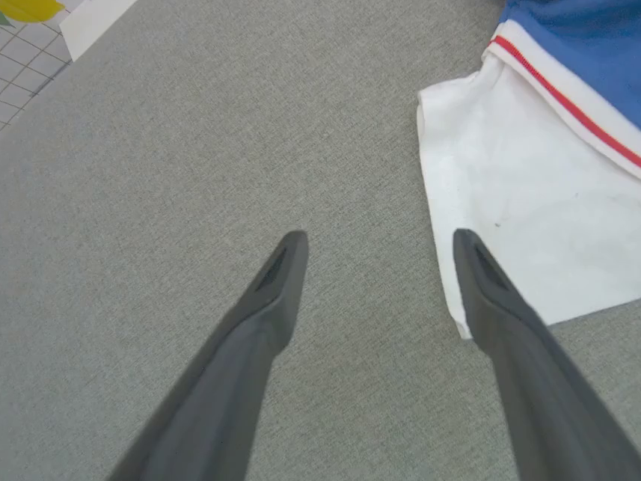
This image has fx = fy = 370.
The point at column 326, row 322 is less than 300 millimetres from camera, true? yep
Depth estimate for the point at column 227, row 348, please. A rough figure will do. Write numbers in words. seventy-three millimetres
Quick one: depth of the flat white sleeve at column 547, row 222? A rough figure will do. Write numbers in words. one hundred sixty-two millimetres
